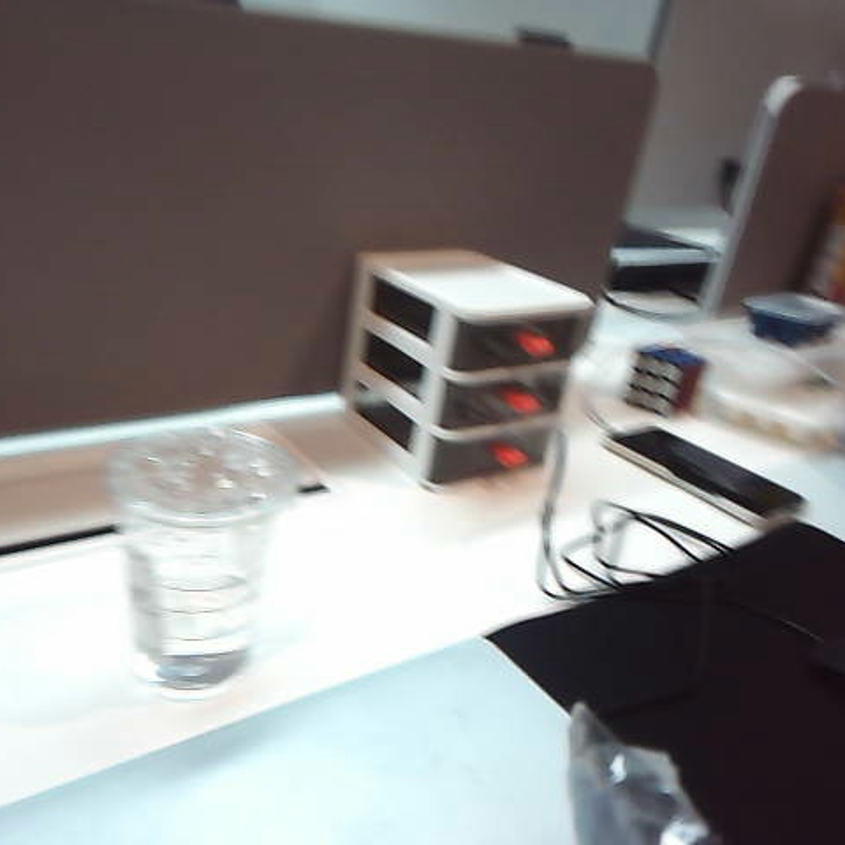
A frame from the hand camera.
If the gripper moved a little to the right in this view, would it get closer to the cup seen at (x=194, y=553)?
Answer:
No.
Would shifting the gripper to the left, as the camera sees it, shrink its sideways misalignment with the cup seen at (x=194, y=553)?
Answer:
Yes.
